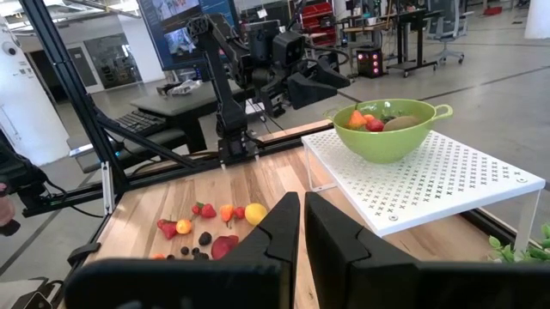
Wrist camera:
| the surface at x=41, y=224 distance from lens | 2.40m |
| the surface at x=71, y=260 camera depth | 0.58m |
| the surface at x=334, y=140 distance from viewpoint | 0.55m |
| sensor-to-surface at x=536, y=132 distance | 2.12m |
